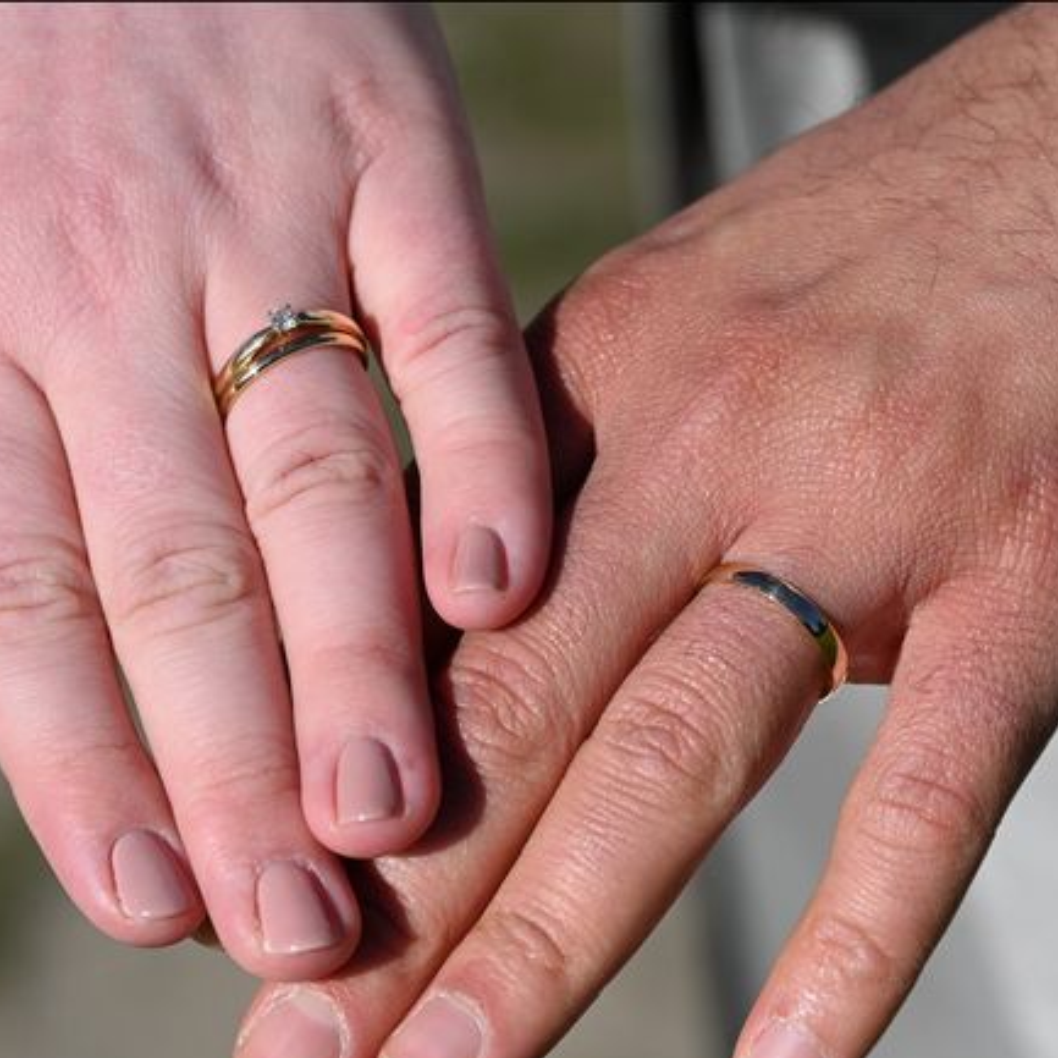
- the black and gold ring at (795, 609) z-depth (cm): 36.2
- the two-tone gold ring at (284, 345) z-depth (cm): 38.8
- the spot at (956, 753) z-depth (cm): 35.4
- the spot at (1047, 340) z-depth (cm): 37.4
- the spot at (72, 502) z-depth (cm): 38.8
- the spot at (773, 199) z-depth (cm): 40.1
